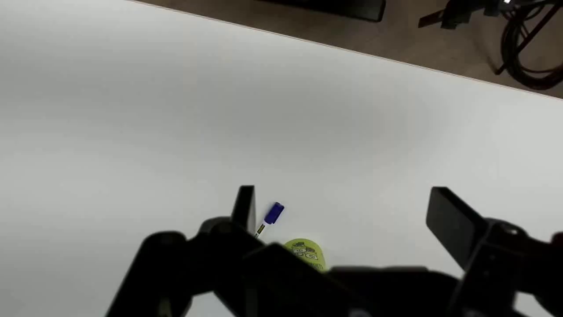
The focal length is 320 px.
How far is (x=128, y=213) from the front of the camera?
570mm

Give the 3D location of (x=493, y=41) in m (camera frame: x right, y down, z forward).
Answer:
(0.818, -0.463, 1.257)

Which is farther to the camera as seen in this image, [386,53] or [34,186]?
[386,53]

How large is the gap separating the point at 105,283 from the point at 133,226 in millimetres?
142

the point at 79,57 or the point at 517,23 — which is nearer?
the point at 79,57

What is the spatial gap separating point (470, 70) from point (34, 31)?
138.1cm

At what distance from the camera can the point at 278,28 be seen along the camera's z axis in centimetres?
124.8

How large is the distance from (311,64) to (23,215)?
22.34 inches

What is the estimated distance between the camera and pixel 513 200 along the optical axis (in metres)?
0.549

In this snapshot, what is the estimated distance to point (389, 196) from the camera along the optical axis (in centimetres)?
55.1

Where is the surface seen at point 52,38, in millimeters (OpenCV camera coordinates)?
(-346, -183, 483)

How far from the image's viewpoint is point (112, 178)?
21.65 inches

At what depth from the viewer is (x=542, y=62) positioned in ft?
4.142

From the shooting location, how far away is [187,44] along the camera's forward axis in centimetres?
48.2

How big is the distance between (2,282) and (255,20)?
3.554 ft

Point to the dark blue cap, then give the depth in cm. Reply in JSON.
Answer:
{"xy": [273, 214], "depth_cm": 54.9}

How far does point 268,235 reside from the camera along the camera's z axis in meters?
0.577

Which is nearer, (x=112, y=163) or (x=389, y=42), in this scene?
(x=112, y=163)
